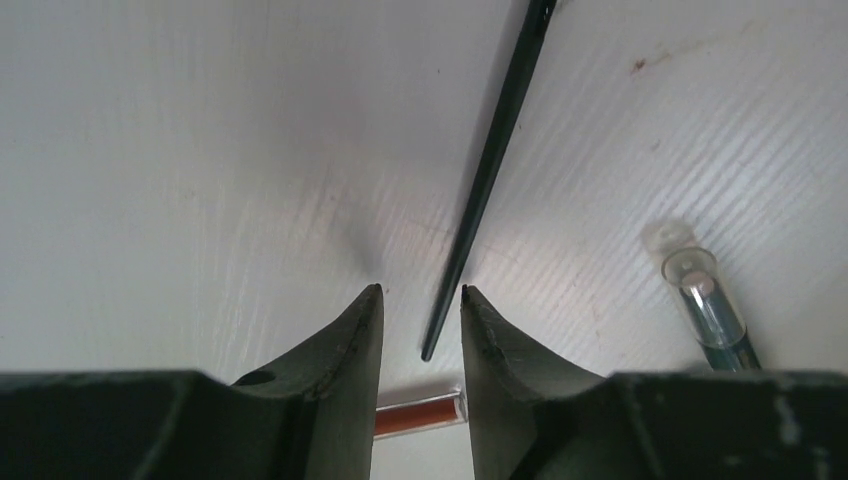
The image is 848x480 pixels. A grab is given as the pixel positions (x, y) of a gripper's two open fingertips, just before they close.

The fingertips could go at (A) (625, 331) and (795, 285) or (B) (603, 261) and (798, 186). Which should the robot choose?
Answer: A

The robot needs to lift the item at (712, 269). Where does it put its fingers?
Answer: [[652, 330], [767, 287]]

